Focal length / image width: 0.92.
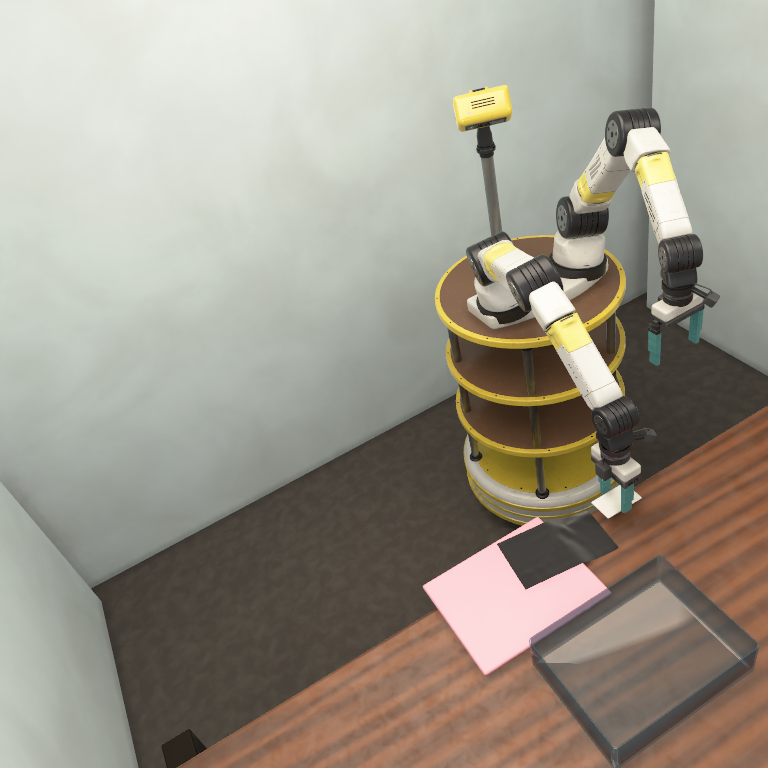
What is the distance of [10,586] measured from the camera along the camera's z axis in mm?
1965

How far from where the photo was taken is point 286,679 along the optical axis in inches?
92.72

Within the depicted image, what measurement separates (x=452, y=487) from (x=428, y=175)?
1201 mm

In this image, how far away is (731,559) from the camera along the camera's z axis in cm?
153.2

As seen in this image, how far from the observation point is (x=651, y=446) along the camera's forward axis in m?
2.765

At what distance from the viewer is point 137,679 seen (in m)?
2.476

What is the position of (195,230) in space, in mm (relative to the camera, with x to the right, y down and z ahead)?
(-610, -496, 2295)

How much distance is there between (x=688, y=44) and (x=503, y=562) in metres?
2.006

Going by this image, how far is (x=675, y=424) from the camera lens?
2.822 meters

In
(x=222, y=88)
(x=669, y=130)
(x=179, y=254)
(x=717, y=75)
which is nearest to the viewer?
(x=222, y=88)

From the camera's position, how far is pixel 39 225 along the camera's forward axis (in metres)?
2.073

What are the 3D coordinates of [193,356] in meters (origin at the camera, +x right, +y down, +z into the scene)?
(-0.677, -0.098, 2.522)

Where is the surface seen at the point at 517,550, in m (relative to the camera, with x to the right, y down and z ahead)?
(0.311, 0.388, 1.653)

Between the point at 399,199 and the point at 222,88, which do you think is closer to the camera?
the point at 222,88

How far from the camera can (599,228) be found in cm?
202.0

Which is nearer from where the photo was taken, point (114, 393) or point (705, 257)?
point (114, 393)

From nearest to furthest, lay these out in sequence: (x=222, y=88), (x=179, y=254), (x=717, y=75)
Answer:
(x=222, y=88) < (x=179, y=254) < (x=717, y=75)

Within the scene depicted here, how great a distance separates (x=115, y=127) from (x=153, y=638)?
5.760 feet

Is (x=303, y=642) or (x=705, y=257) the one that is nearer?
(x=303, y=642)

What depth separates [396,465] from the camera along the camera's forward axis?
117.36 inches

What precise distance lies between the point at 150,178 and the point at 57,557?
136.3 cm

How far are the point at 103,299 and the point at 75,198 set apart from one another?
333 millimetres

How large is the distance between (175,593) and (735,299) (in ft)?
8.225
